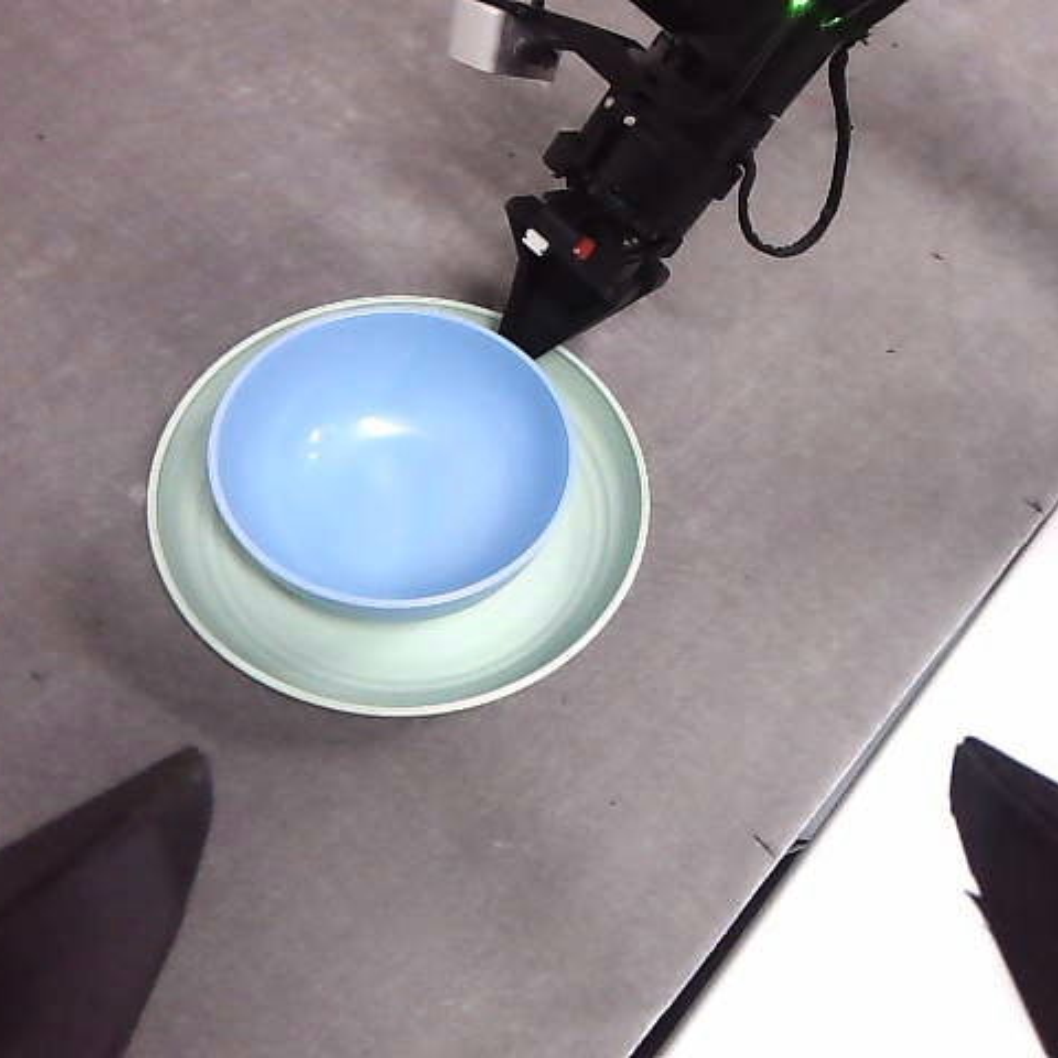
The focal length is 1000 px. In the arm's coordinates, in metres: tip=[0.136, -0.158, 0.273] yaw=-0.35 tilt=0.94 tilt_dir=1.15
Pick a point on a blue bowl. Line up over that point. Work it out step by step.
Blue bowl: pixel (389, 457)
Where the gripper would land: (518, 1039)
Error right in the picture: about -0.065 m
Error up in the picture: about 0.227 m
Picture right, in the arm's axes = (cos(yaw), sin(yaw)) = (cos(-0.35), sin(-0.35)) = (0.939, -0.343)
Picture up, in the arm's axes = (-sin(yaw), cos(yaw)) = (0.343, 0.939)
Move = error right * picture right + error up * picture up = -0.065 * (0.939, -0.343) + 0.227 * (0.343, 0.939) = (0.017, 0.235) m
New position = tip + move = (0.136, -0.158) + (0.017, 0.235) = (0.153, 0.077) m
Length of the move = sqrt(0.017^2 + 0.235^2) = 0.236 m
Lined up before moving (within 0.02 m)? 0.236 >= 0.02, so no
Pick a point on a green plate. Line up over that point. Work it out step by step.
Green plate: pixel (477, 655)
Where the gripper would land: (518, 1039)
Error right in the picture: about -0.022 m
Error up in the picture: about 0.135 m
Picture right, in the arm's axes = (cos(yaw), sin(yaw)) = (cos(-0.35), sin(-0.35)) = (0.939, -0.343)
Picture up, in the arm's axes = (-sin(yaw), cos(yaw)) = (0.343, 0.939)
Move = error right * picture right + error up * picture up = -0.022 * (0.939, -0.343) + 0.135 * (0.343, 0.939) = (0.026, 0.134) m
New position = tip + move = (0.136, -0.158) + (0.026, 0.134) = (0.162, -0.024) m
Length of the move = sqrt(0.026^2 + 0.134^2) = 0.136 m
Lined up before moving (within 0.02 m)? 0.136 >= 0.02, so no
